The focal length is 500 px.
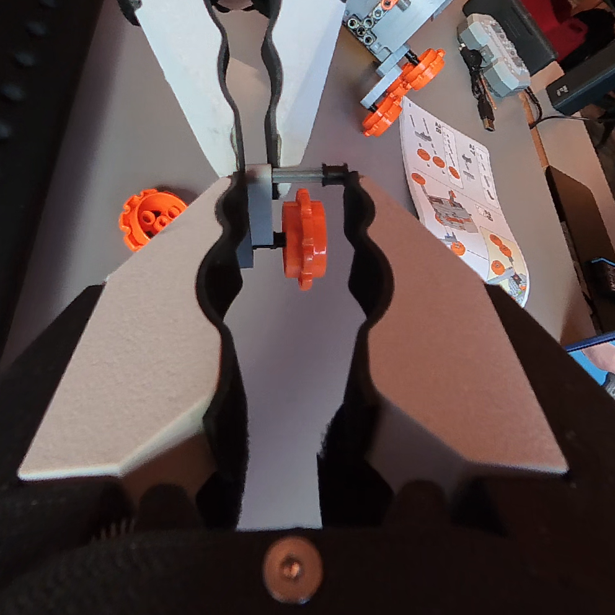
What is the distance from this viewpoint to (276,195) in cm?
15.6

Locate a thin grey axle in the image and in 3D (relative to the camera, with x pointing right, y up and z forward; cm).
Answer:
(296, 173), at (-0.3, 4.2, 14.8)

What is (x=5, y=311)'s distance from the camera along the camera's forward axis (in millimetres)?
190

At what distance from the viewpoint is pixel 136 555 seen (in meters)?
0.056

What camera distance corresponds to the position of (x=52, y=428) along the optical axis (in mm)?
72

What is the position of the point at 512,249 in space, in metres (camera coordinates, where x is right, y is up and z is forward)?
(0.179, 0.055, 0.435)

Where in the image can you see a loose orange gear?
[150, 217]

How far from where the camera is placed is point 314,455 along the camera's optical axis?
273 mm

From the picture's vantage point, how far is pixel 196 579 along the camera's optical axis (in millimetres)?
55

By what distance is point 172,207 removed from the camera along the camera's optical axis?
25.5cm

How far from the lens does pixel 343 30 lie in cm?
42.2

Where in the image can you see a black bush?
(334, 172)

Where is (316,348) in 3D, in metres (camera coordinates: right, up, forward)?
(0.005, -0.020, 0.294)
